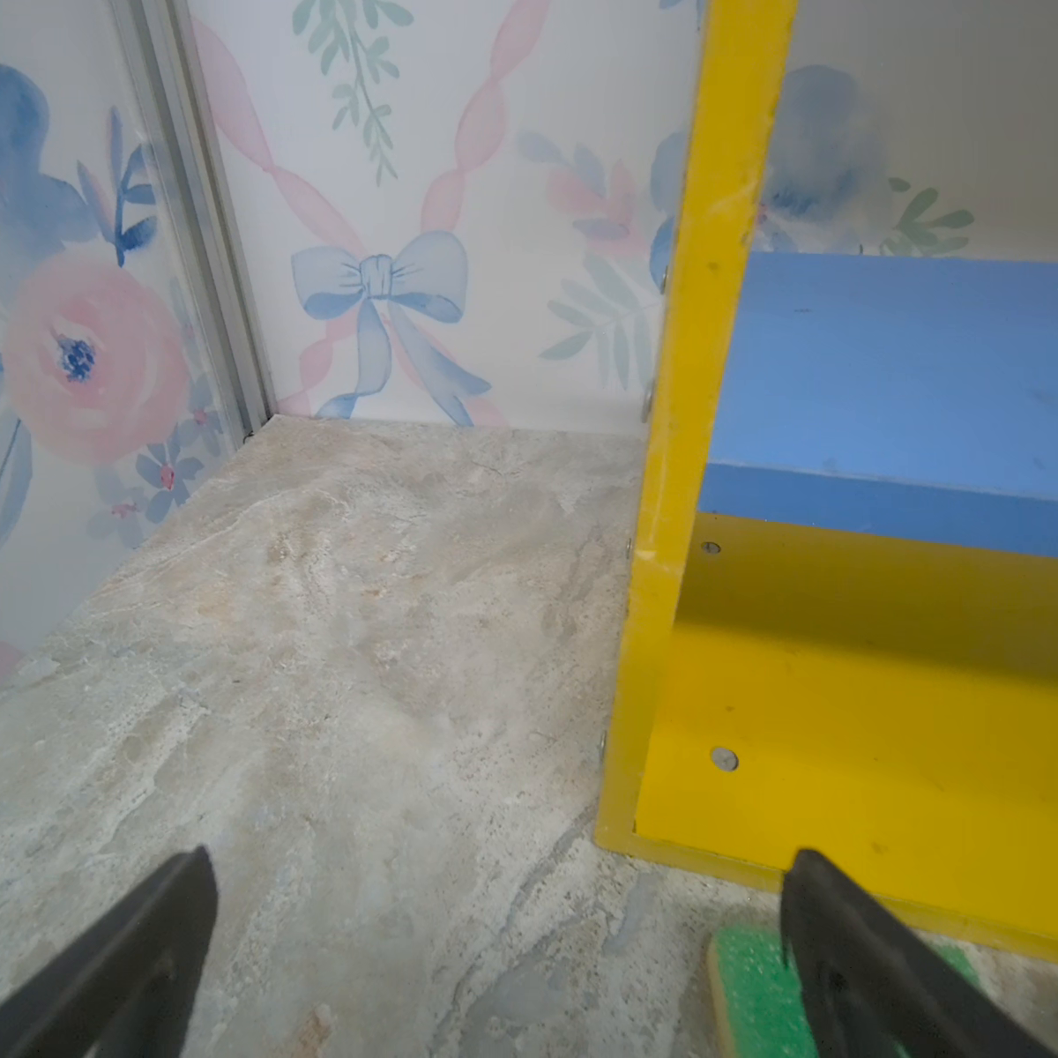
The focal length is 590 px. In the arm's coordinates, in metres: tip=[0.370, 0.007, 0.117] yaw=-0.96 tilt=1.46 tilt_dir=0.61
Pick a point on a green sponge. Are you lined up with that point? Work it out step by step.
Green sponge: pixel (754, 986)
Spot straight below the gripper: below the image
Offset right in the image: about 0.069 m
Offset up in the image: about 0.020 m
Image right, in the arm's axes = (cos(yaw), sin(yaw)) = (cos(-0.96), sin(-0.96)) = (0.574, -0.819)
Image up, in the arm's axes = (-sin(yaw), cos(yaw)) = (0.819, 0.574)
Move = offset right * image right + offset up * image up = 0.069 * (0.574, -0.819) + 0.020 * (0.819, 0.574) = (0.056, -0.045) m
New position = tip + move = (0.370, 0.007) + (0.056, -0.045) = (0.426, -0.038) m
Length of the move = sqrt(0.056^2 + (-0.045)^2) = 0.072 m
Lined up (within 0.02 m)? 0.072 >= 0.02, so no
